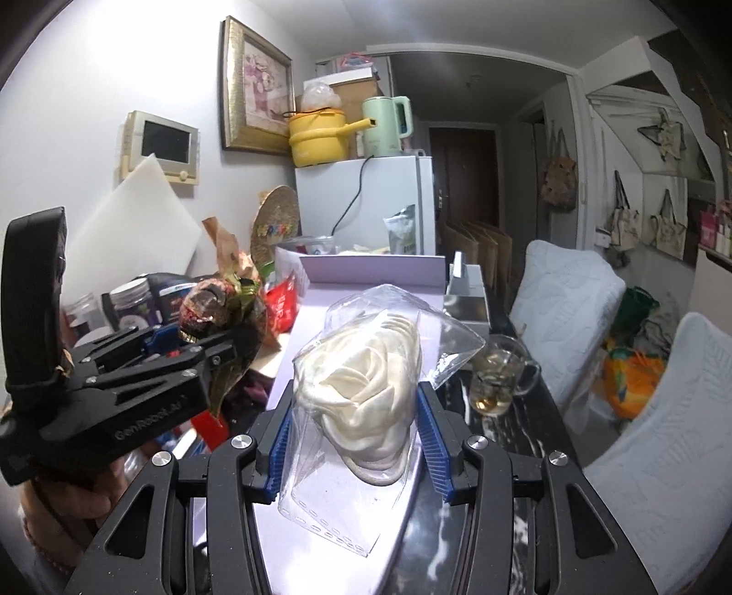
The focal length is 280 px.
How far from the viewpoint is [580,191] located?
4.099ft

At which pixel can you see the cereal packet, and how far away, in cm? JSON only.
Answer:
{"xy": [219, 307], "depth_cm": 15.5}

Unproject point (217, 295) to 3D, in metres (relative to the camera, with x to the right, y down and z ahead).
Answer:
(-0.086, -0.010, 0.153)

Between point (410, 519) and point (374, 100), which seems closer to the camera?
point (410, 519)

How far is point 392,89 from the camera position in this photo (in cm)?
127.4

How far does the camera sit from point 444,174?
3.267 metres

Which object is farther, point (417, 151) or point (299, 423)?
point (417, 151)

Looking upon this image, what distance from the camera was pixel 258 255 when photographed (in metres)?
0.634

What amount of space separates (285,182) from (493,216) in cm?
318.1

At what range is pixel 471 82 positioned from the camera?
1.576 m

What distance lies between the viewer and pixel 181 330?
0.154m

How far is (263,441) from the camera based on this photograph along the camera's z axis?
82 mm

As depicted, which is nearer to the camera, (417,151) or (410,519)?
(410,519)

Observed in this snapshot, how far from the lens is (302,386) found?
110mm

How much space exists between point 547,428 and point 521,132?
332.0 cm

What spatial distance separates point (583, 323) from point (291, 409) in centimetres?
63.2

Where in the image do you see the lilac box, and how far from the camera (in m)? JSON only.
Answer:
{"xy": [366, 270], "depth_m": 0.413}

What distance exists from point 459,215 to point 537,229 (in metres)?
1.233

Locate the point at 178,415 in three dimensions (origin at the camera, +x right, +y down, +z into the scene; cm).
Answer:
(-7.4, 4.2, 9.2)
